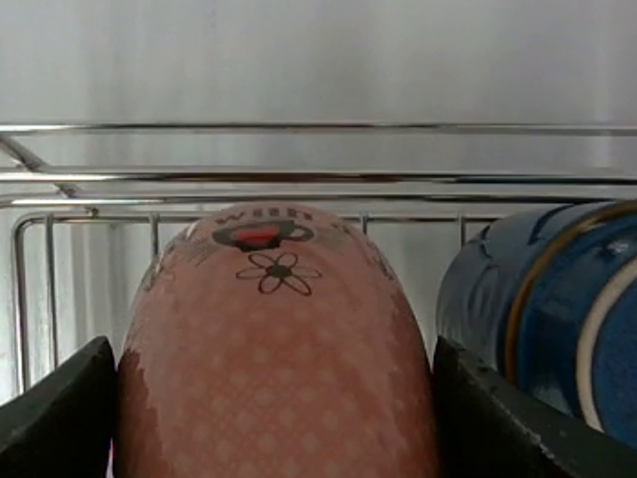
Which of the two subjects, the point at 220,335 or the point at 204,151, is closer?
the point at 220,335

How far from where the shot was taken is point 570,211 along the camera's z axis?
15.8 centimetres

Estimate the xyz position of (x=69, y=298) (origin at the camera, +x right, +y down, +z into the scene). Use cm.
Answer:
(-7.9, 1.9, 22.2)

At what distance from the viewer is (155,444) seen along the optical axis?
105mm

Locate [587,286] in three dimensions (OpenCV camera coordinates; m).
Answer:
(0.051, 0.009, 0.136)

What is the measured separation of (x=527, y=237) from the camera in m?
0.162

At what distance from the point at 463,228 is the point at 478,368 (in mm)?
109

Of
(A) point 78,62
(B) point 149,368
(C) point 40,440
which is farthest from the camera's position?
(A) point 78,62

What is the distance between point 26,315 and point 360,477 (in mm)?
159

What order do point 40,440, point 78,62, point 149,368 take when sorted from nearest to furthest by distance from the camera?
point 40,440 < point 149,368 < point 78,62

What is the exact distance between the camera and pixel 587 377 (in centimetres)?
13.1

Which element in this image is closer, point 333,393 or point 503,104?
point 333,393

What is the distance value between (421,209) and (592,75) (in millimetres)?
71

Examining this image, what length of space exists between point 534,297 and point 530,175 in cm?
9.5

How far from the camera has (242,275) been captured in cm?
12.2

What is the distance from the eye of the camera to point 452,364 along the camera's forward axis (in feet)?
0.422

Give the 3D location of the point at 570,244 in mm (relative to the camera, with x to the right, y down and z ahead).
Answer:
(51, 1, 147)

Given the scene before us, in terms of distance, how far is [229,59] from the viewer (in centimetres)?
22.4

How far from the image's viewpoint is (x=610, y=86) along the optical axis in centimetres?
23.6

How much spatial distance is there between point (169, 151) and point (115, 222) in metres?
0.028

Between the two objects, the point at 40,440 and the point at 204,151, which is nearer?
the point at 40,440

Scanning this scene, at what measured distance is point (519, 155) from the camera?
0.766ft
